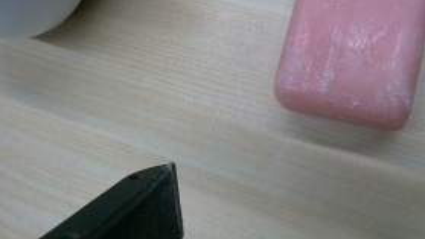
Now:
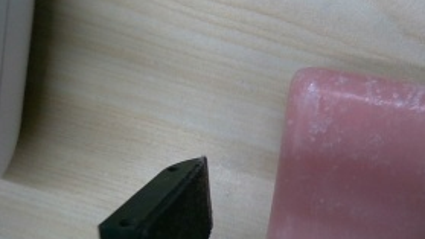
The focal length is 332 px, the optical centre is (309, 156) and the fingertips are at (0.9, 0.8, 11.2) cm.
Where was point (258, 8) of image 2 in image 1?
out of view
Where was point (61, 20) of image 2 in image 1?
out of view
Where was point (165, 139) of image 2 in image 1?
[203, 9]
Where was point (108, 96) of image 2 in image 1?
out of view
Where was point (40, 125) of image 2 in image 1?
[98, 1]
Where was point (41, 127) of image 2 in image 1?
[99, 2]
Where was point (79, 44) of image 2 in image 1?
out of view
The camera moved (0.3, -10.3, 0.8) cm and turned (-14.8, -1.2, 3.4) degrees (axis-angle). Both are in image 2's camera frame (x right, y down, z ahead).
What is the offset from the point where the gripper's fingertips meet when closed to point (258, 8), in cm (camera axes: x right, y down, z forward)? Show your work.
Match in image 1: out of view, so can't triangulate
Estimated depth ≈ 12.0 cm
Right of the camera = (x − centre x) × depth ÷ focal length = (258 − 309) × 12.0 ÷ 332 = -1.8 cm
Down from the camera = (y − centre y) × depth ÷ focal length = (8 − 156) × 12.0 ÷ 332 = -5.3 cm
Offset = (right, down, depth) − fingertips = (-1.8, -5.3, 12.0) − (0.9, 0.8, 11.2) = (-2.7, -6.1, 0.8) cm
Would the fingertips close on that exact spot? no
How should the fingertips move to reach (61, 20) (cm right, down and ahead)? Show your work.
Match in image 1: out of view, so can't triangulate
Estimated depth ≈ 13.1 cm
Right of the camera = (x − centre x) × depth ÷ focal length = (61 − 309) × 13.1 ÷ 332 = -9.8 cm
Down from the camera = (y − centre y) × depth ÷ focal length = (20 − 156) × 13.1 ÷ 332 = -5.4 cm
Offset = (right, down, depth) − fingertips = (-9.8, -5.4, 13.1) − (0.9, 0.8, 11.2) = (-10.7, -6.2, 1.9) cm
Would the fingertips close on that exact spot? no
